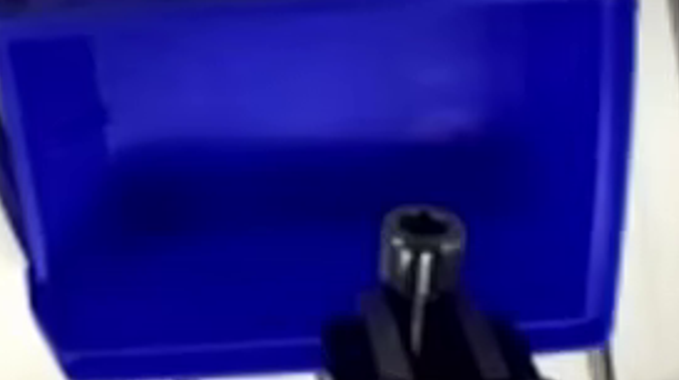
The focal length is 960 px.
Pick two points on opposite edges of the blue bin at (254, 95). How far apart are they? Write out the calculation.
Actual size ~ 16.7 cm
Edge pixels: (19, 182), (629, 134)
Size in the image = sqrt((629 - 19)**2 + (182 - 134)**2) = 612 px
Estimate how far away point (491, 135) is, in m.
0.300
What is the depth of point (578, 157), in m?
0.250
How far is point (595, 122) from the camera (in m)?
0.231
